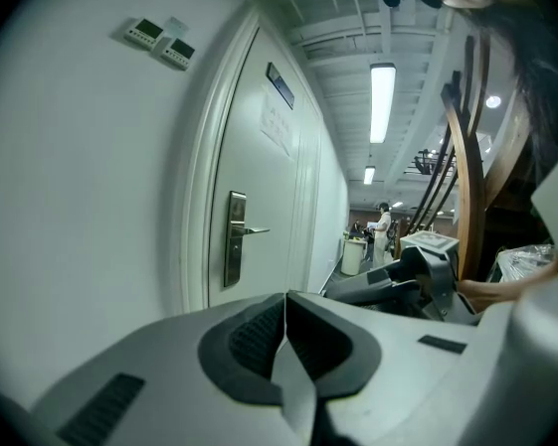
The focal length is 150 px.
Find the lock plate. Give the pixel, then the depth in m.

(235, 239), 0.502 m

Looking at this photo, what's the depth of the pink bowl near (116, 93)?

not in view

closest to cam between point (235, 273) and point (205, 130)?

point (205, 130)

Determine whether point (245, 130) is positioned at a distance of less than 0.2 m from the camera. True or false?

false

